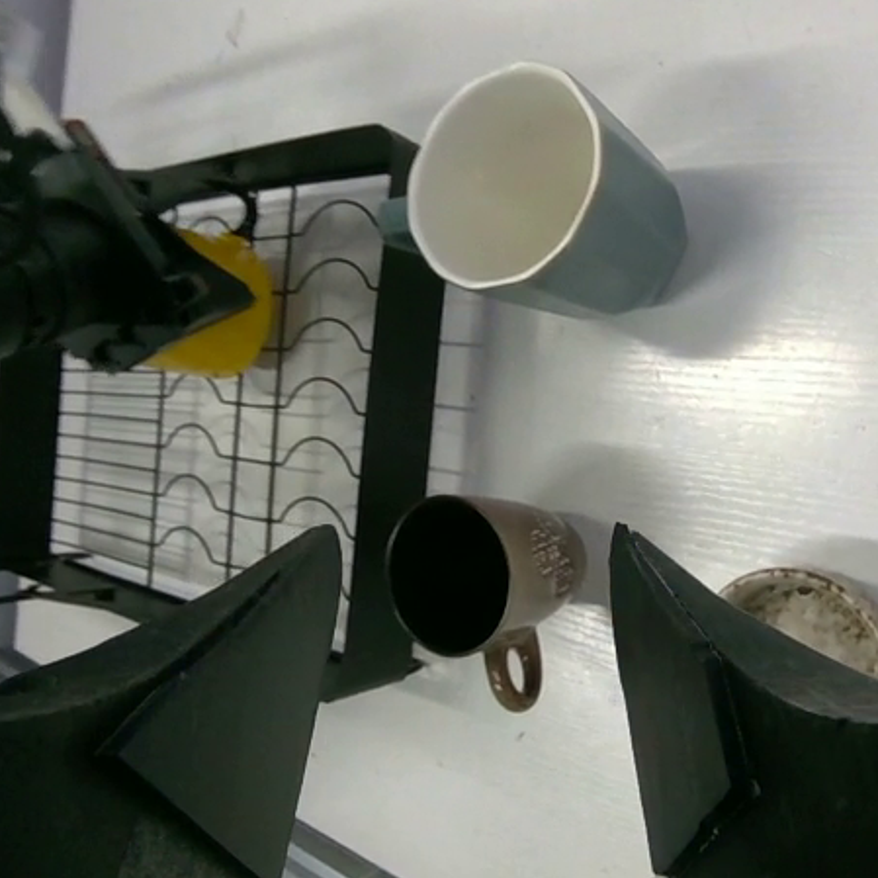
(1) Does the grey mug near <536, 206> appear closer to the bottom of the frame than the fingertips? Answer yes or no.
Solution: No.
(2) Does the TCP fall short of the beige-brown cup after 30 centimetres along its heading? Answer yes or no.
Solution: no
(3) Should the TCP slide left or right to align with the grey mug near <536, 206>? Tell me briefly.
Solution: Should be right.
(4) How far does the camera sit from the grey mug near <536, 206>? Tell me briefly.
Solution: That's 32.5 centimetres.
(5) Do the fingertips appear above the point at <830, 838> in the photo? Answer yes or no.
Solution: Yes.
